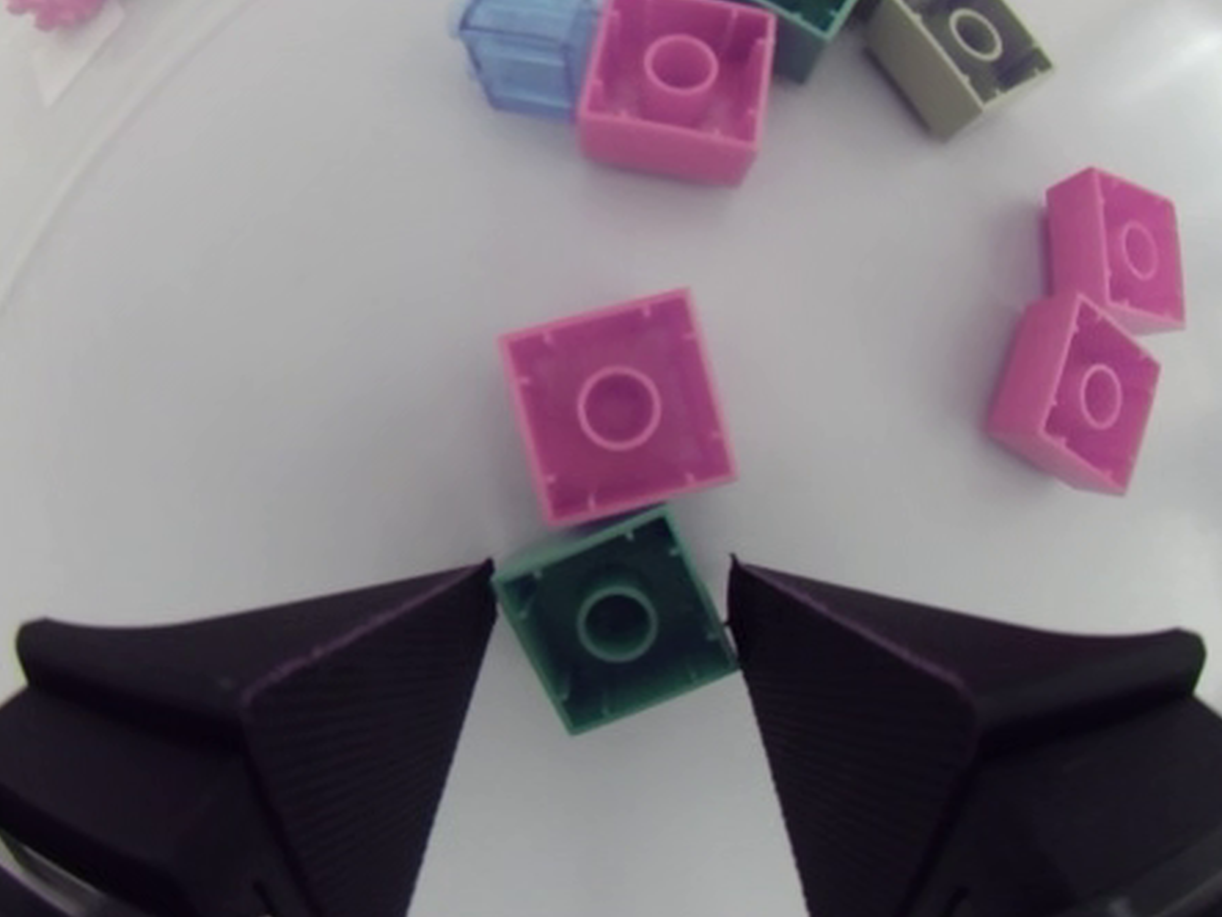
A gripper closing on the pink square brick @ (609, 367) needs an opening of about 1.2 in.
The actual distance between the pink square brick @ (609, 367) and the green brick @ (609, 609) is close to 1.6 in.
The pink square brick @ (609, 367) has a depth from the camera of 4.0 in.
